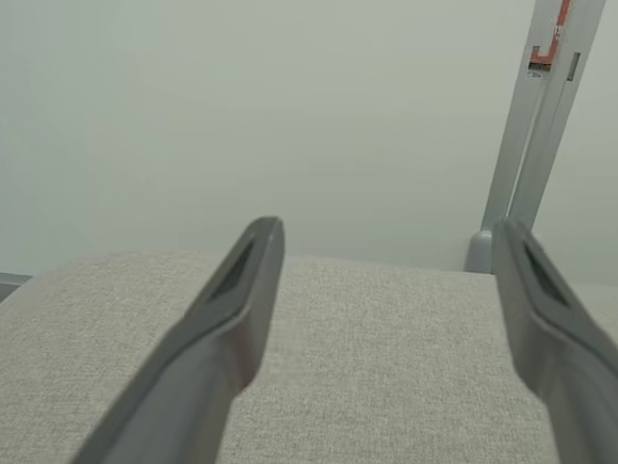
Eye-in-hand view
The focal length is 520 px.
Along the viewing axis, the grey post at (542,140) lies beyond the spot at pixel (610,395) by 57 centimetres.
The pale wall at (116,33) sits 64 centimetres from the camera.
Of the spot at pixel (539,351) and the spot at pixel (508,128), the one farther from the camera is the spot at pixel (508,128).
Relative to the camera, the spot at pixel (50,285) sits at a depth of 43 centimetres.
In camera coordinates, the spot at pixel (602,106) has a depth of 60 centimetres.
